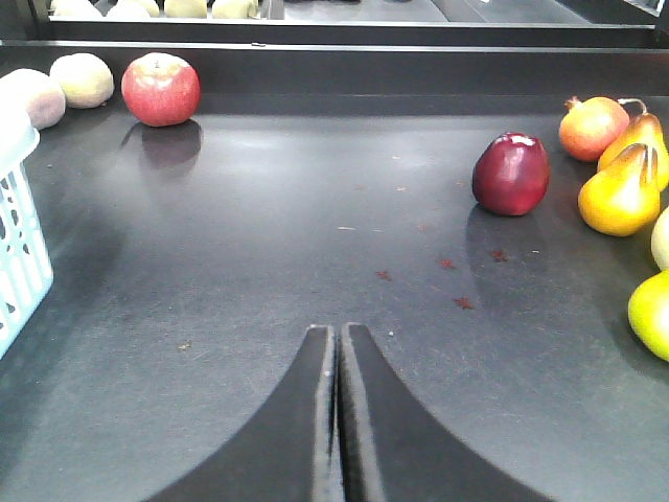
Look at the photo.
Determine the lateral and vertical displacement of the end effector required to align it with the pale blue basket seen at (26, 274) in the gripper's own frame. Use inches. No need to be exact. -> The gripper should go 9 inches to the left and 4 inches down.
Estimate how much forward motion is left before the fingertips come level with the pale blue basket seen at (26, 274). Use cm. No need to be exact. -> Estimated 27 centimetres.
